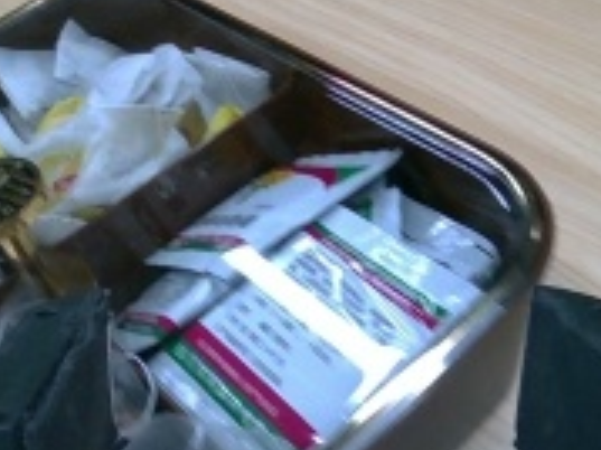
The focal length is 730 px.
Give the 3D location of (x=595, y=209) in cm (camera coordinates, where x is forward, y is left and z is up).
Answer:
(30.2, -11.8, 0.5)

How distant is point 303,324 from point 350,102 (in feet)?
0.309

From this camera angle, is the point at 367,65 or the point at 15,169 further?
the point at 367,65

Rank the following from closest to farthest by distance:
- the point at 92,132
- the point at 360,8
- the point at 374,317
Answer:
the point at 374,317, the point at 92,132, the point at 360,8

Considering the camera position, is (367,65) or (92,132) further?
(367,65)

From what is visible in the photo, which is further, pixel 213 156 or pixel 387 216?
pixel 213 156

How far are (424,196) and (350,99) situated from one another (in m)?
0.044

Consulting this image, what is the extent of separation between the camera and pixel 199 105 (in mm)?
299

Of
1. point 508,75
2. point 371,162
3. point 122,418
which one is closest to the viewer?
point 122,418

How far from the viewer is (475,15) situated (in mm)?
401

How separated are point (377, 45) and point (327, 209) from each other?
0.181 meters

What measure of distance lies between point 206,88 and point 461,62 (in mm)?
141

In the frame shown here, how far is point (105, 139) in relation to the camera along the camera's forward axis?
278 millimetres

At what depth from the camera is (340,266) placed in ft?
0.731

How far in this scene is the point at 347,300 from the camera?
0.706 feet

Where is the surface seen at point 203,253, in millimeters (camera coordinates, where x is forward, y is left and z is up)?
(241, 32, -10)

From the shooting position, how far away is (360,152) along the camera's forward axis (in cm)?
27.4

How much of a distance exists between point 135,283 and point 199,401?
0.069 metres

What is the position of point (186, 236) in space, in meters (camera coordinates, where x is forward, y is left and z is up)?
(0.264, 0.042, -0.005)

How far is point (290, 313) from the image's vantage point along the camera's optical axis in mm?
214

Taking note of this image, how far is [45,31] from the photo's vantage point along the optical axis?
1.097 ft

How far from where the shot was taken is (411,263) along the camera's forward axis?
0.720ft

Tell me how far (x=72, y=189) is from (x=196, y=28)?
9.4cm
